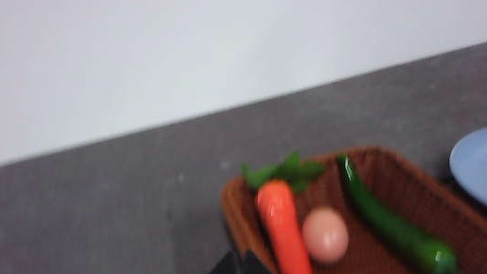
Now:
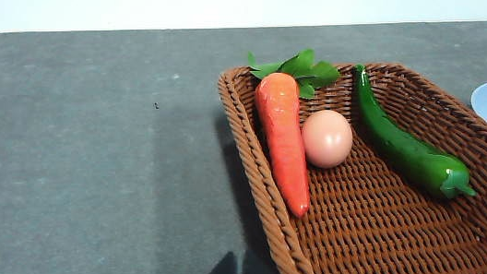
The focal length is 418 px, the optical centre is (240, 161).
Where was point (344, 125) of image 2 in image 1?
[338, 219]
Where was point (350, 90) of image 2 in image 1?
[338, 179]
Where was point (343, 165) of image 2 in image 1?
[344, 257]
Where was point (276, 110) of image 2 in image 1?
[275, 221]
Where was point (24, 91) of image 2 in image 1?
[50, 224]
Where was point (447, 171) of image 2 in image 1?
[436, 257]
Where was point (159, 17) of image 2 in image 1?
[155, 116]
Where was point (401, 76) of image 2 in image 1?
[381, 157]
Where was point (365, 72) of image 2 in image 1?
[348, 160]
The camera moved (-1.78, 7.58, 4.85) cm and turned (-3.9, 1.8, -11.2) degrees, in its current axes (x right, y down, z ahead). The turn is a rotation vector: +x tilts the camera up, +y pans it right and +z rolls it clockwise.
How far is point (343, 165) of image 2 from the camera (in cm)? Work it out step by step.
Same point in image 1: (344, 257)
Lens distortion: small
With the camera's turn undone = (344, 257) rotated by (3.9, -1.8, 11.2) degrees = (311, 244)
Shift in y = 244 − 165 = 79 px
Pixels from centre = 244 − 161 = 83 px
Depth = (focal length × move down − pixels from centre × move ahead) ÷ shift = (418 × 7.58 − 83 × 4.85) ÷ 79 = (3168.44 − 402.55) ÷ 79 = 2765.89 ÷ 79 = 35.0 cm
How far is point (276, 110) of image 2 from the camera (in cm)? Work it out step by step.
Same point in image 1: (275, 221)
Lens distortion: small
With the camera's turn undone = (275, 221) rotated by (3.9, -1.8, 11.2) degrees = (252, 197)
Shift in y = 197 − 110 = 87 px
Pixels from centre = 197 − 161 = 36 px
Depth = (focal length × move down − pixels from centre × move ahead) ÷ shift = (418 × 7.58 − 36 × 4.85) ÷ 87 = (3168.44 − 174.6) ÷ 87 = 2993.84 ÷ 87 = 34.4 cm
